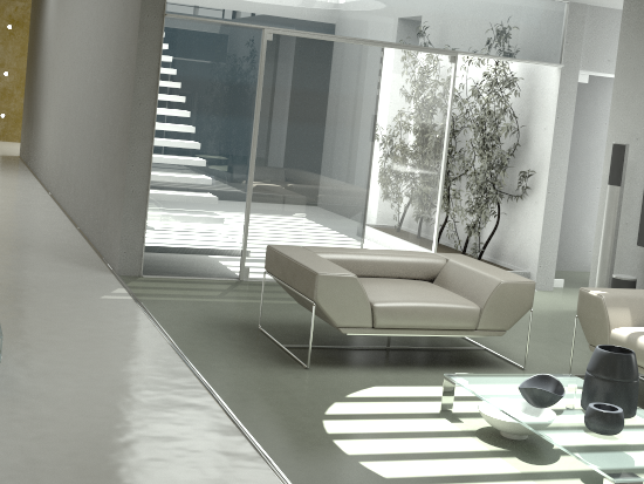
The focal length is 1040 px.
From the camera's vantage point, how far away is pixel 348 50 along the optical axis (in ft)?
28.6

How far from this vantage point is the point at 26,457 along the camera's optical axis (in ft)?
14.1

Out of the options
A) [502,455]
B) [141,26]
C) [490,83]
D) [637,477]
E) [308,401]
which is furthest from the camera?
[490,83]

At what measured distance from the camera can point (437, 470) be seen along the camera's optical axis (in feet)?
15.1

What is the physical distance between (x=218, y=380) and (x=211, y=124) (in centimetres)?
327

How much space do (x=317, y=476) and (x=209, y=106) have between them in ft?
15.2

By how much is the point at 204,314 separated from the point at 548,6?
443 centimetres

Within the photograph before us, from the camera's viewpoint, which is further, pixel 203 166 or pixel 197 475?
pixel 203 166

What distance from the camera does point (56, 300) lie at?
7252 mm

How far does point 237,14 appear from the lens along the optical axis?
8387mm

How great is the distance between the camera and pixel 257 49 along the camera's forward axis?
8493 mm

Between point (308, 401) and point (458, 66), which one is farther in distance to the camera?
point (458, 66)

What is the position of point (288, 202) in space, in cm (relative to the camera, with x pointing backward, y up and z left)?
(-875, 34, 28)

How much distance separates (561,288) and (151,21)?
4.65m

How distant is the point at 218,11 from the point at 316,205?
1822mm

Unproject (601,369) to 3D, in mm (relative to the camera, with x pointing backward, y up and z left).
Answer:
(-4980, -608, -1333)

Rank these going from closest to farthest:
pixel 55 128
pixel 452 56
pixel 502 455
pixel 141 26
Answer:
pixel 502 455
pixel 141 26
pixel 452 56
pixel 55 128

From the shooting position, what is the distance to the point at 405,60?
8911mm

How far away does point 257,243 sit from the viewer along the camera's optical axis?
8717mm

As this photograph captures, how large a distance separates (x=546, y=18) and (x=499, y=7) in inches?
19.6

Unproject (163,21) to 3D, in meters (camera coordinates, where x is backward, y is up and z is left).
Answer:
(-8.20, 1.75, 1.26)

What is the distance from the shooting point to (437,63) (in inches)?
355

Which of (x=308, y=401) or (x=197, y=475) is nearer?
(x=197, y=475)
